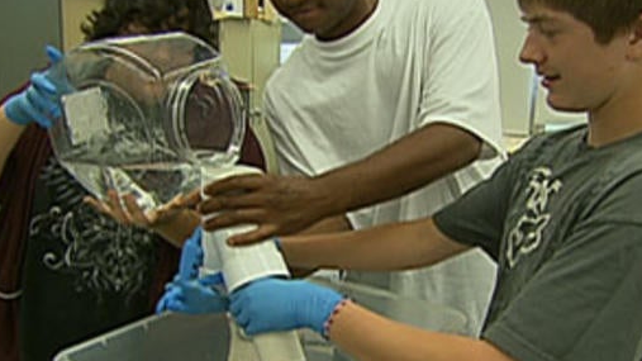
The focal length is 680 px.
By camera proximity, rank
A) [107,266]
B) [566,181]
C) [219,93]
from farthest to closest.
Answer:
1. [107,266]
2. [219,93]
3. [566,181]

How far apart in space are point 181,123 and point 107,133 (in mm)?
112

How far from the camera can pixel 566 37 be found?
0.76 m

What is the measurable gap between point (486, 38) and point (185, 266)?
674 mm

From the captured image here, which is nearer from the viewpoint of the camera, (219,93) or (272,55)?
(219,93)

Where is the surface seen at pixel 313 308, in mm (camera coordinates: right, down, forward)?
(-9, 146, 772)

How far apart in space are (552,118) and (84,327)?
3.56m

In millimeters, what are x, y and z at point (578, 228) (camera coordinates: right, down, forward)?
(275, 51, 721)

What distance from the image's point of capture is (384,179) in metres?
0.99

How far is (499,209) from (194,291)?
1.49 ft

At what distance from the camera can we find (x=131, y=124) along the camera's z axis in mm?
1026

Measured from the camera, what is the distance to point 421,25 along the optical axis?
1232 mm

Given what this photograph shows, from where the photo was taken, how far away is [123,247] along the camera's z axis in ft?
4.06

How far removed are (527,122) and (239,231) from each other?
377cm

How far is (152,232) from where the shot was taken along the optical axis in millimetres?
1232

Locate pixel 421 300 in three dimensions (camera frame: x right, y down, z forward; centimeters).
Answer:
(18, 21, 119)

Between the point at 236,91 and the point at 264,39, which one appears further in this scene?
the point at 264,39

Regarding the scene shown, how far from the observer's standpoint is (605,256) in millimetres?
667

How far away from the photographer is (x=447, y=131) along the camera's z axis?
3.48 feet

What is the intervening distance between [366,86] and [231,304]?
561 millimetres

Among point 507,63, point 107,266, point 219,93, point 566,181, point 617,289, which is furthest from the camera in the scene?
point 507,63

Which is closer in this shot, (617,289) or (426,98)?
(617,289)

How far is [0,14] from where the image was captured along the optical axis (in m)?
2.80
